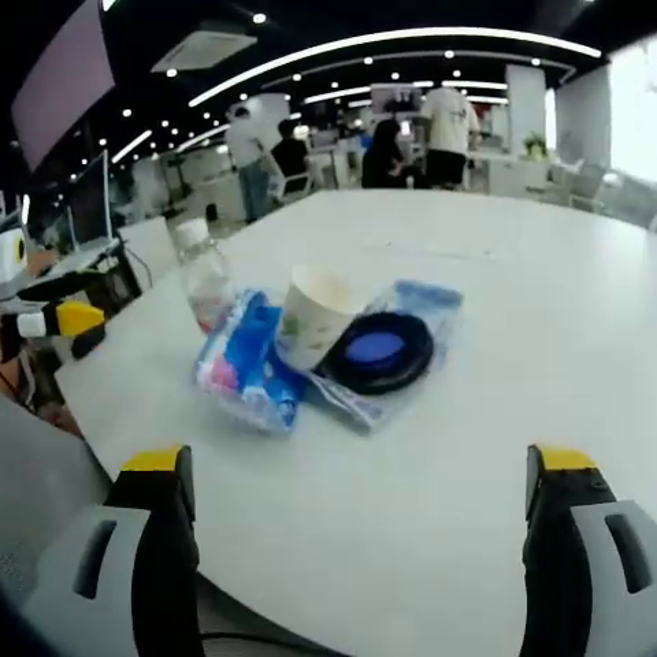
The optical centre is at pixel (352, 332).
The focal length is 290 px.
- xyz of the small bottle relative to the camera, in centimeters, axes x right, y down, z forward.
= (-14.8, -4.9, 25.7)
- Express the location of the paper cup relative to the camera as a 3D vector in centimeters, with the axes being x right, y down, z forward.
= (-3.0, -1.5, 24.4)
